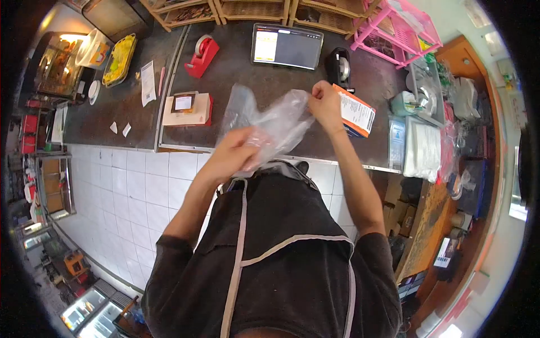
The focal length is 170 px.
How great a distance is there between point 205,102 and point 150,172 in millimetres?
1324

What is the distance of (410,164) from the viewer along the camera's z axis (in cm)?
59.5

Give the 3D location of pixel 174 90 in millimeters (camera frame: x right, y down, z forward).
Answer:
(-391, -313, 581)

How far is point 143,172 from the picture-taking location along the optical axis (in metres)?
1.394

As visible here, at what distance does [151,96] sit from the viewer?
566 millimetres

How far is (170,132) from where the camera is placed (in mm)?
596

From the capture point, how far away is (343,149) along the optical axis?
0.324 meters

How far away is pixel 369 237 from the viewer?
27.5 centimetres

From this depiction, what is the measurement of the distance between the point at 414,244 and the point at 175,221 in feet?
3.926

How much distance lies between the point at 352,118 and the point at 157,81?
2.568ft

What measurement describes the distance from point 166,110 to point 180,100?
11.0 centimetres

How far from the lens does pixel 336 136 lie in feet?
1.074

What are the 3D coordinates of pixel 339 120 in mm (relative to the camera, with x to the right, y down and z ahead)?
(145, -96, 331)

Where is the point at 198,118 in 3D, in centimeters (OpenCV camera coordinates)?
(-24.6, -16.7, 54.2)

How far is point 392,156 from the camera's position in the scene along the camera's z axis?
613mm

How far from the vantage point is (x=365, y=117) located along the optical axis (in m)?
0.475
